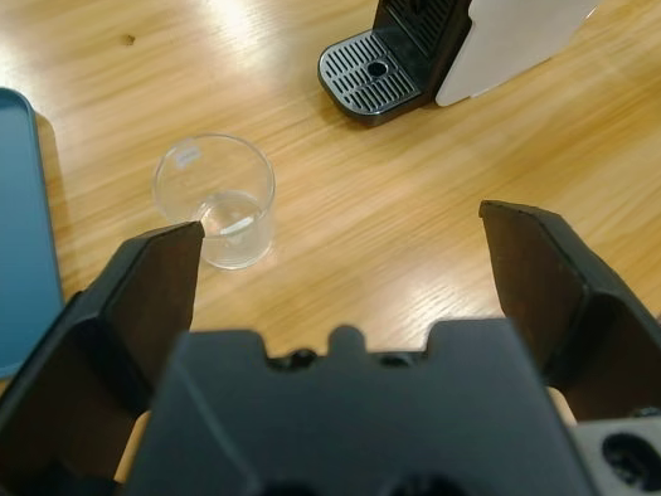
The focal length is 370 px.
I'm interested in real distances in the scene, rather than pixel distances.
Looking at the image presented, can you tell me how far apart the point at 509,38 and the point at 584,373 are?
0.328 meters

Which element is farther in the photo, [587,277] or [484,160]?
[484,160]

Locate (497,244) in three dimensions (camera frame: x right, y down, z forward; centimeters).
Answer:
(5.0, -0.1, 11.2)

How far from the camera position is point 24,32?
34.6cm

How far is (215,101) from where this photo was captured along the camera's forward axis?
34.6 centimetres

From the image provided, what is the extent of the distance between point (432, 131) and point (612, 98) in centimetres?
22.1

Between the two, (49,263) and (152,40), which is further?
(152,40)

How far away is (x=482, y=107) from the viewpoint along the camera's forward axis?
0.379m

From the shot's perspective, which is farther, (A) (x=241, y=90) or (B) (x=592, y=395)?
(A) (x=241, y=90)

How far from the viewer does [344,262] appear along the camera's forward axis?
311mm

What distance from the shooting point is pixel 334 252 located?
1.025 feet

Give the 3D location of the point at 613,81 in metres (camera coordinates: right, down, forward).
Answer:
(0.319, -0.188, 0.413)

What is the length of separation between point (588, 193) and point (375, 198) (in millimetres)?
214

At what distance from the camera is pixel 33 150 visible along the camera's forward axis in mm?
303

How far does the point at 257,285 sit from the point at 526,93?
1.119ft

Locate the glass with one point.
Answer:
[215, 197]

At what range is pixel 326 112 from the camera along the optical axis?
0.356 meters

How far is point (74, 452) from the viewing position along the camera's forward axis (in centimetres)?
6.9
